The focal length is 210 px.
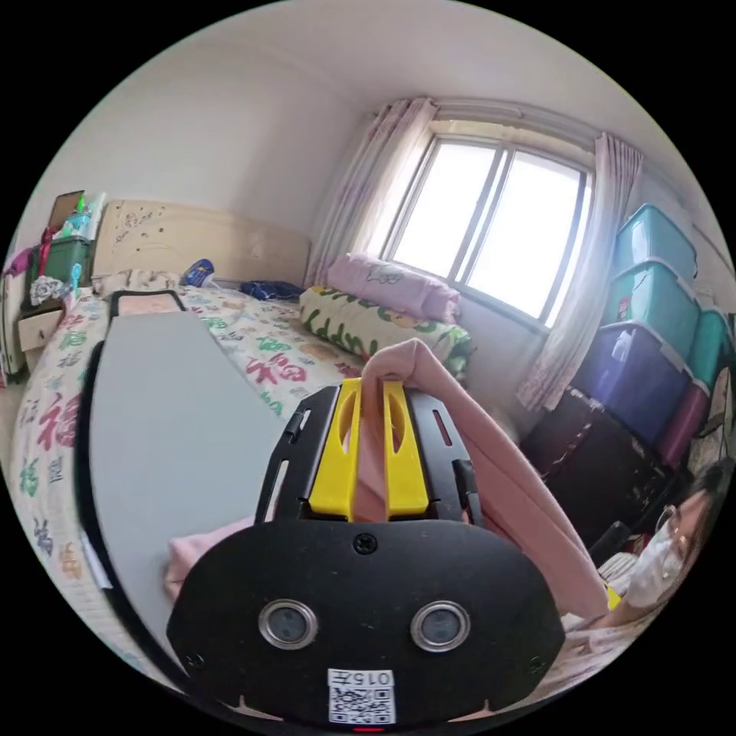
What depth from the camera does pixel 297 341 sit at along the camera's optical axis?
46.72 inches

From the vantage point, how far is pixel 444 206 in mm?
1643

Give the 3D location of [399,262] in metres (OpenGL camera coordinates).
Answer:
(0.293, 1.148, -2.006)

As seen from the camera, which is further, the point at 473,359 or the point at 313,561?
the point at 473,359

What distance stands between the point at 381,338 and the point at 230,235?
1929mm

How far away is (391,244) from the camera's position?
2.012 metres

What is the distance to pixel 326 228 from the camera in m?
1.971

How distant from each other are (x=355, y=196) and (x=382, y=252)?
2.153 feet

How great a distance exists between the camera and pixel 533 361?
1232 millimetres

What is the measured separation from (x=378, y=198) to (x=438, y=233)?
664mm

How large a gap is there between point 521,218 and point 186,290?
2.809m

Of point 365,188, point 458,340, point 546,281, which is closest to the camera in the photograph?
point 458,340

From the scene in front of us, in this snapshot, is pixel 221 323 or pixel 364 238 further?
pixel 364 238

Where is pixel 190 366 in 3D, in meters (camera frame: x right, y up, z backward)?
(-0.651, 0.033, -0.610)

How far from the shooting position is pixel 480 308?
1.418 meters

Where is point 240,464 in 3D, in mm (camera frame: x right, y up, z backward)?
(-292, -200, -402)

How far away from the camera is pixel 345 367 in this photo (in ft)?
3.611

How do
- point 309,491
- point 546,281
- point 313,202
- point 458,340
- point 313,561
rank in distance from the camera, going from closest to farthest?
point 313,561 → point 309,491 → point 458,340 → point 546,281 → point 313,202

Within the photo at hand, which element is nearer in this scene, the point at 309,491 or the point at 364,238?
the point at 309,491

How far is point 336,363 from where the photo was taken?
1.103 meters

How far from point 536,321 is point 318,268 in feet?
7.054

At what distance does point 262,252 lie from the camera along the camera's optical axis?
76.73 inches

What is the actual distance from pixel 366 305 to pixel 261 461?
103.4cm
